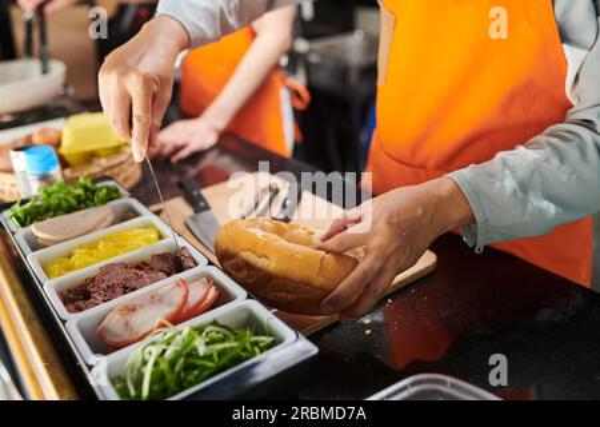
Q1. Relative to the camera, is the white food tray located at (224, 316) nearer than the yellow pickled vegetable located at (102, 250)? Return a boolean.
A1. True

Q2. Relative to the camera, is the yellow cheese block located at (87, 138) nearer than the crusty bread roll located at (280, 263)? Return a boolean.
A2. False

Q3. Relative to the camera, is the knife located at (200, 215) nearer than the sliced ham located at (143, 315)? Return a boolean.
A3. False

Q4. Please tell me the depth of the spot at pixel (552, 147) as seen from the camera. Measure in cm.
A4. ~103.3 cm

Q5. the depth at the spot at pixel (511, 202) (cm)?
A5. ~102.1 cm

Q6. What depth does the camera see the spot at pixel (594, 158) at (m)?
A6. ~1.026 m

